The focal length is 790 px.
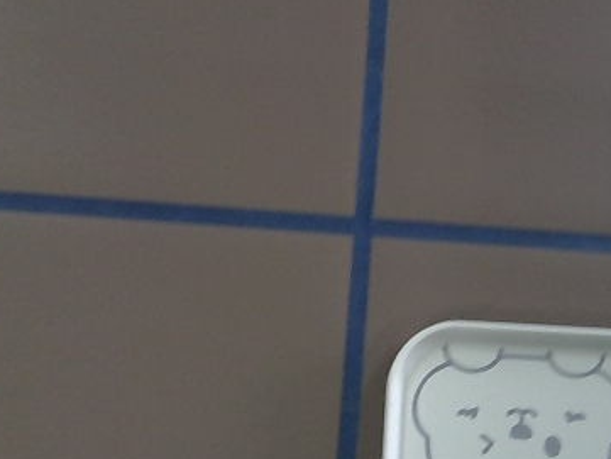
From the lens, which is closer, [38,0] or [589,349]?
[589,349]

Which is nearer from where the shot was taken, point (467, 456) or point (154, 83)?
point (467, 456)

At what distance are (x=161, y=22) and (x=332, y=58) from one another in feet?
0.30

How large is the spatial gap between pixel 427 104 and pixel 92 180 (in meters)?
0.18

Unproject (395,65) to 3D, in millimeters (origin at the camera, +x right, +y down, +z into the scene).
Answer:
(48, -88, 427)

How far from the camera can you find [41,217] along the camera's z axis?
1.354 feet

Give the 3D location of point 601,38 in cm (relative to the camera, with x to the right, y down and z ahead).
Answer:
(16.3, -10.6, 43.0)

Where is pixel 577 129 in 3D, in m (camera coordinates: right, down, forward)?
(0.148, -0.054, 0.421)

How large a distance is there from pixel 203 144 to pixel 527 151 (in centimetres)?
17.1

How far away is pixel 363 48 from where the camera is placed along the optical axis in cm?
42.9

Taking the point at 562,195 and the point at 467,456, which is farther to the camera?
the point at 562,195

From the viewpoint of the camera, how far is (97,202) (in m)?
0.41

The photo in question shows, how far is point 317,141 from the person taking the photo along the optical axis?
1.378 ft

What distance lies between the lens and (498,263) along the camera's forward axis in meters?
0.41

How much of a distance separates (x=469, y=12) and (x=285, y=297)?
0.18 metres

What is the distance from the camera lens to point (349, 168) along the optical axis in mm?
417

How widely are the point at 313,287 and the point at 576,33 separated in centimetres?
20.1

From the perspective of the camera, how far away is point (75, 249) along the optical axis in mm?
410

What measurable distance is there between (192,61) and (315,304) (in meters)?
0.14

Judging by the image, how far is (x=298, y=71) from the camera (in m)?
0.43

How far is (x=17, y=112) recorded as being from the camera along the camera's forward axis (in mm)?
423
